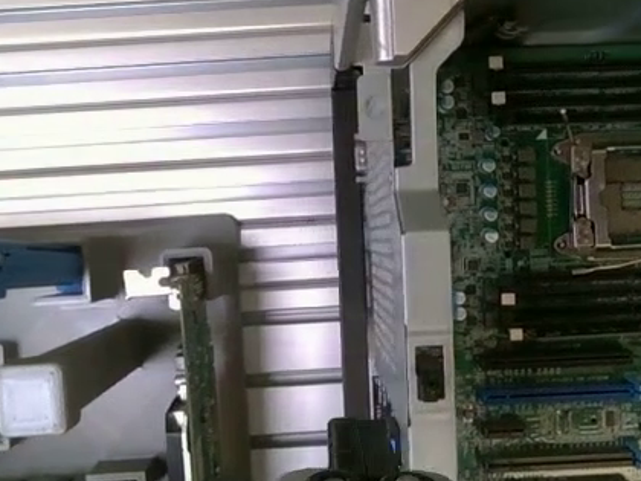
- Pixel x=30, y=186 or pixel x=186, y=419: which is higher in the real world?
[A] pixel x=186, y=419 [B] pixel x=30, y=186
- A
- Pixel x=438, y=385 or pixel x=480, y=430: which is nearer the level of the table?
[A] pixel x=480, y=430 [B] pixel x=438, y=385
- A
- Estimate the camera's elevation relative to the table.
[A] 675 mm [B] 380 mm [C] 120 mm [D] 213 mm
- B
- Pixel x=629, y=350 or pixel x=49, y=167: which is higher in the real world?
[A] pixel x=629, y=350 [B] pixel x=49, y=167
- A
